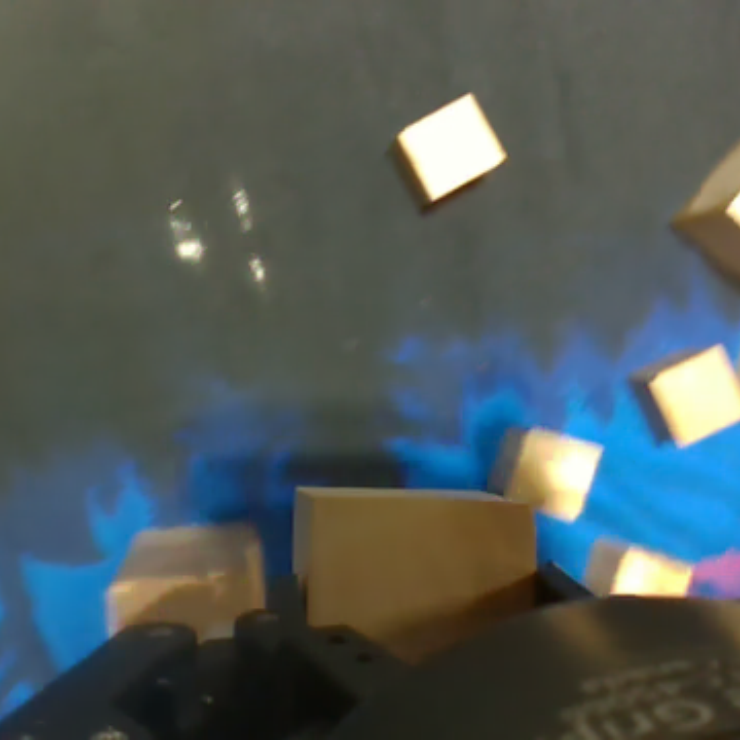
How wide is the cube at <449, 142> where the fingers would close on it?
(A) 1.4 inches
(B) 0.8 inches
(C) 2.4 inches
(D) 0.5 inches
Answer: A
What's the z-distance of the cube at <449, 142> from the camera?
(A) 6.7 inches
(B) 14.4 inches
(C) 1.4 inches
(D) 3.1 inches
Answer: B
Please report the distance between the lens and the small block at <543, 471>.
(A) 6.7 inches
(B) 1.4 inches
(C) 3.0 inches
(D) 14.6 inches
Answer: D
